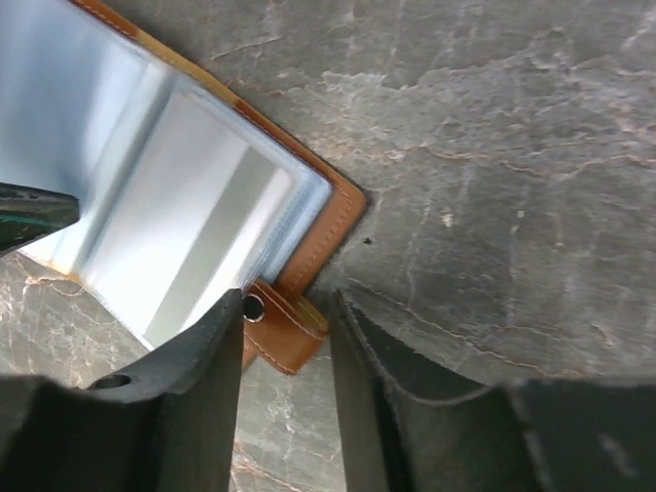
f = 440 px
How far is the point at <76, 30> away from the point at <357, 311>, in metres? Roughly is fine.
approximately 0.14 m

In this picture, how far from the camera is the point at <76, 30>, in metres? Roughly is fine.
approximately 0.15 m

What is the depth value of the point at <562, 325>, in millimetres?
approximately 135 mm

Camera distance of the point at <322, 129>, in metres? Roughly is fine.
approximately 0.15 m

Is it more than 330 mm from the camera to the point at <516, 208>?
no

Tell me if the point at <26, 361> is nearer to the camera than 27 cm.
yes

